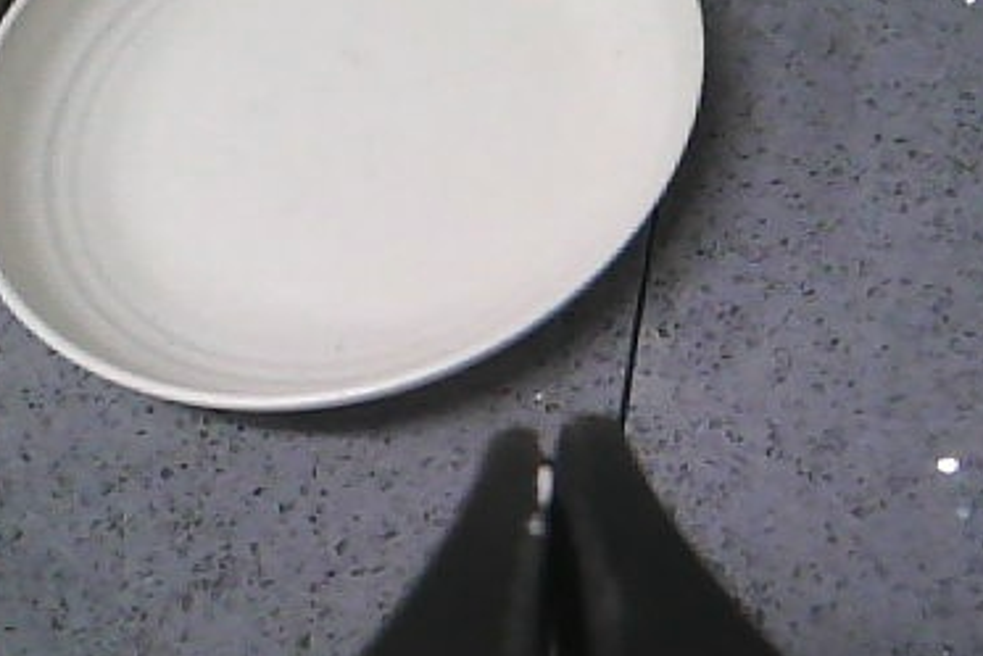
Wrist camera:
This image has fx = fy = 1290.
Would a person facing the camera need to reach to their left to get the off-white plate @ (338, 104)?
no
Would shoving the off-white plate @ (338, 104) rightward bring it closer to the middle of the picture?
yes
